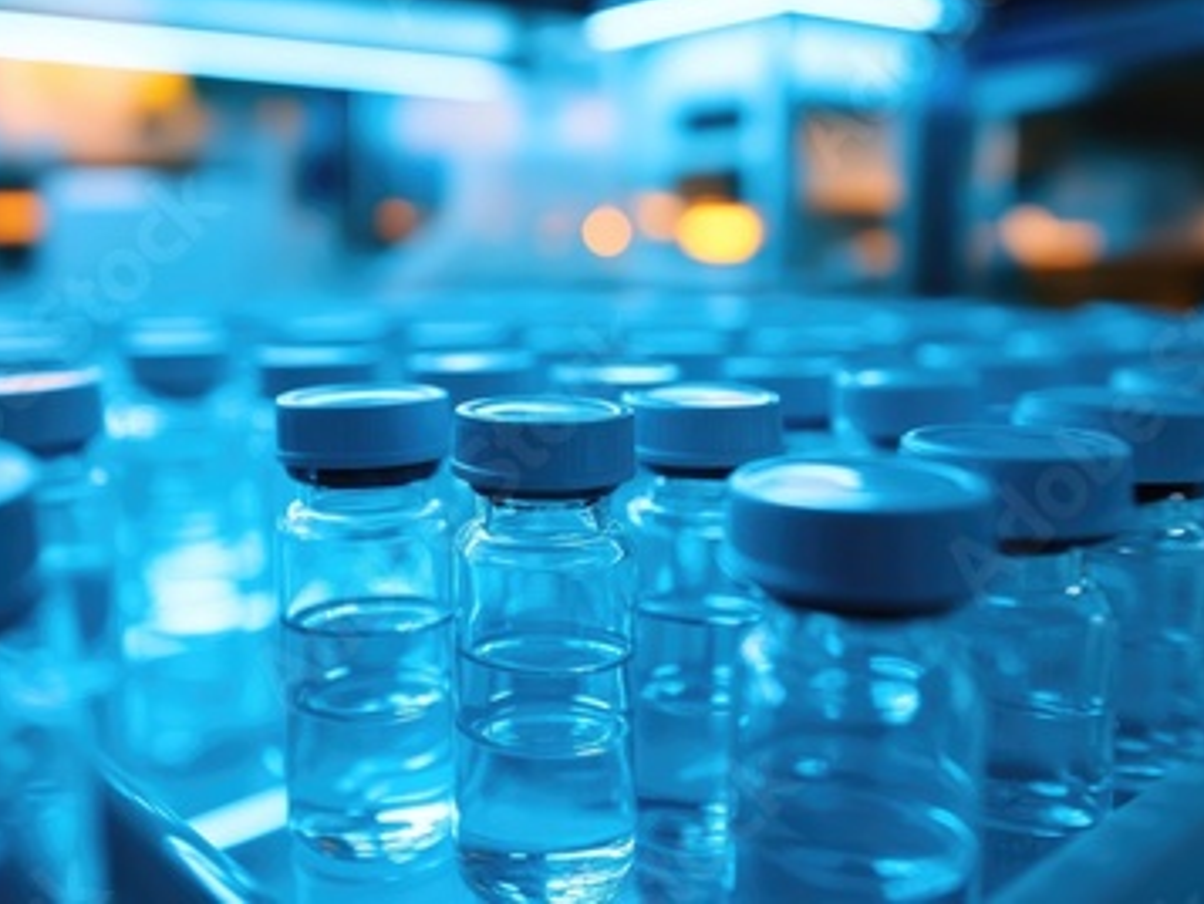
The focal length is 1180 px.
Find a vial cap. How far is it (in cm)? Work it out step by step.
Pixel: (858, 534)
Opposite edges: (730, 527), (993, 541)
Span in the image = sqrt((993 - 730)**2 + (541 - 527)**2) = 263 px
Actual span ~ 1.5 cm
Depth = focal length * actual span / span in the image = 1180 * 1.5 / 263 = 6.7 cm
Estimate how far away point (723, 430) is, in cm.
9.6
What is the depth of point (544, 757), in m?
0.096
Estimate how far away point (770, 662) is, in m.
0.087
